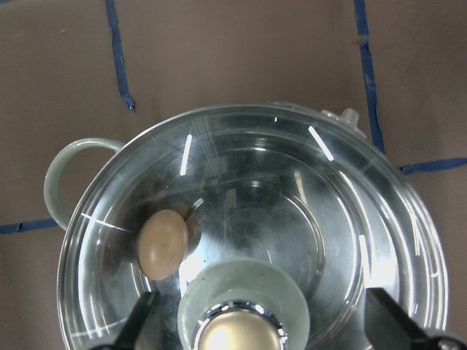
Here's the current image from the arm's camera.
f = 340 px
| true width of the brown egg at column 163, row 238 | 0.041 metres |
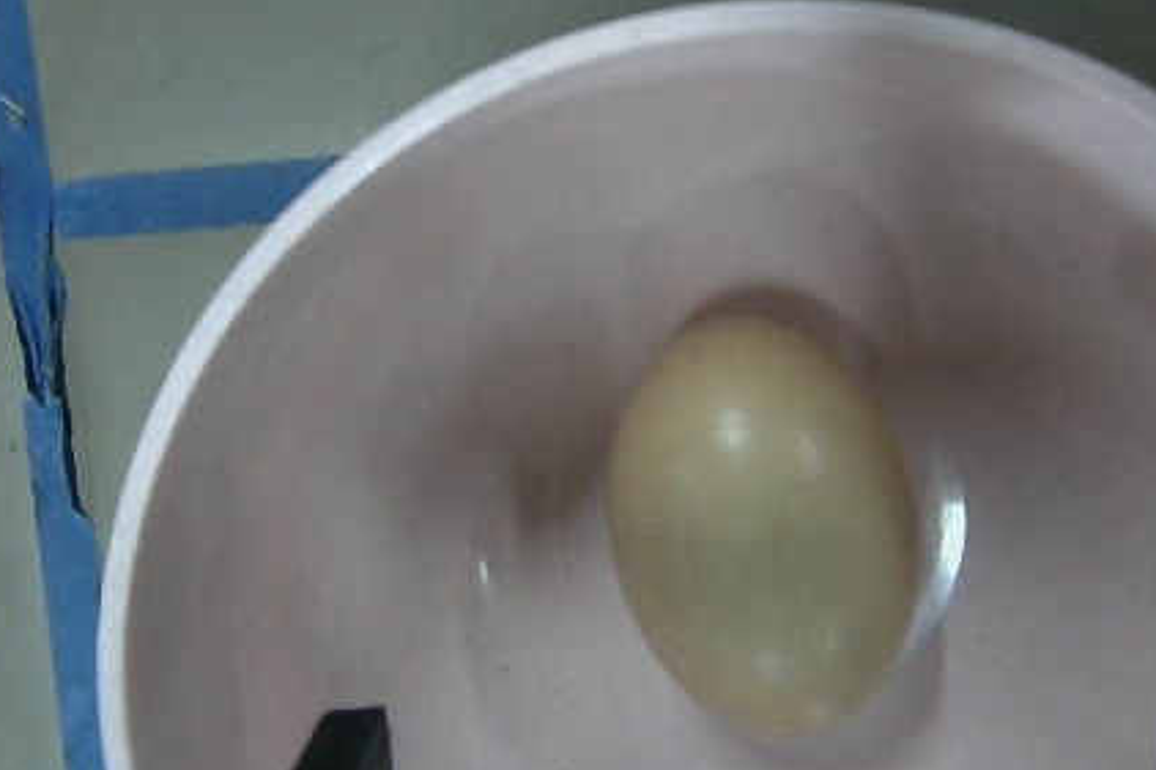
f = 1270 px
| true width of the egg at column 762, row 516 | 0.042 metres |
